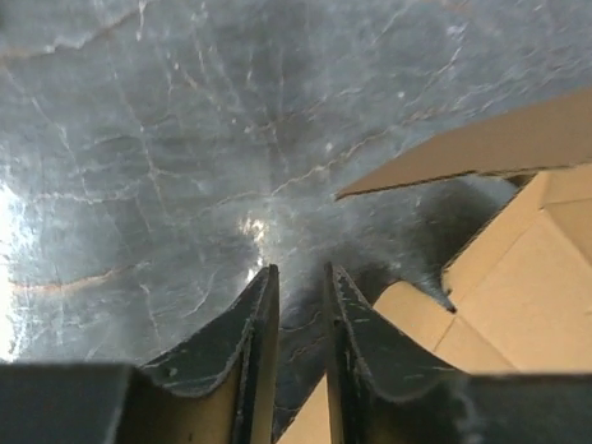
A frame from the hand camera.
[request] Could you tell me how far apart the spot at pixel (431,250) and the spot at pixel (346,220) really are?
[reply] 43 mm.
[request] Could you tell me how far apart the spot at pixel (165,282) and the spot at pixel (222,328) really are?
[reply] 80 mm.
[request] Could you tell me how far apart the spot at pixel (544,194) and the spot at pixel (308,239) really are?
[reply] 106 mm.
